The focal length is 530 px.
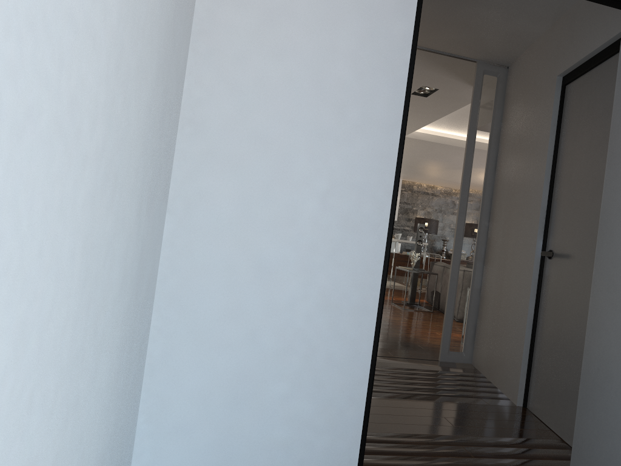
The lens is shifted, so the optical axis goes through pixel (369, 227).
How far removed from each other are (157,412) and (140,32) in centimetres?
126

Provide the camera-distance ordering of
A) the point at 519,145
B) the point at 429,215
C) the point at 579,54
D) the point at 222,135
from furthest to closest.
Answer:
the point at 429,215 > the point at 519,145 > the point at 579,54 > the point at 222,135

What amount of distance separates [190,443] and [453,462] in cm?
114

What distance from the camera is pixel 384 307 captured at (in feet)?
24.6

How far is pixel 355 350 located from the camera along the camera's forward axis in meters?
1.93

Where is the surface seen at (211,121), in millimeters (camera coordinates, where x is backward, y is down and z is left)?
(-1798, -359, 532)

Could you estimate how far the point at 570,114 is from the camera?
323cm

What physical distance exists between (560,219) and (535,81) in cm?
115

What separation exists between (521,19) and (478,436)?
8.64ft

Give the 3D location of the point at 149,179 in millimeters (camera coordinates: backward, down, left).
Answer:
(-1343, -122, 553)

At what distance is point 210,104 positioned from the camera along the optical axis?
5.89ft

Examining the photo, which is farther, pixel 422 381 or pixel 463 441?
pixel 422 381

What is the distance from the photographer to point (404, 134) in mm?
1996

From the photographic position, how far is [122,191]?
1.04 m

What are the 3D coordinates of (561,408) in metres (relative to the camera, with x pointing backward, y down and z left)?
(-2.85, 0.97, -1.03)

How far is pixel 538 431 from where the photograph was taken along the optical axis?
2.90 meters

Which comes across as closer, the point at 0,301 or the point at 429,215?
the point at 0,301

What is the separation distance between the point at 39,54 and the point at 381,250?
1.47 m

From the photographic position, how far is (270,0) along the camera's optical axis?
6.04ft

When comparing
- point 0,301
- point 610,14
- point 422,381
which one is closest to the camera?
point 0,301

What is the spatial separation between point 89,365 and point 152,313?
82 centimetres

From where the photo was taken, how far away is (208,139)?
180 cm

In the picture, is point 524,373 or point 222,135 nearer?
point 222,135
